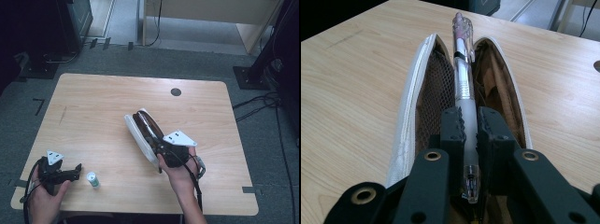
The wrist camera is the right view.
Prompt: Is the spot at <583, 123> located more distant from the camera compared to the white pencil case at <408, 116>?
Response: Yes

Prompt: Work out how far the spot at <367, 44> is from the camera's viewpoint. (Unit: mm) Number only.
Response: 408

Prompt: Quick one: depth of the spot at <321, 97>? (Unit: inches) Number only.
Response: 12.1

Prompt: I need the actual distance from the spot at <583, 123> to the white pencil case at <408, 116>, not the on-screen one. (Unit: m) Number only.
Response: 0.239

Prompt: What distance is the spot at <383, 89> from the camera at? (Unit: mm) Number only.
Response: 315

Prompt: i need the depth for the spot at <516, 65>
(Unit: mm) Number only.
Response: 344

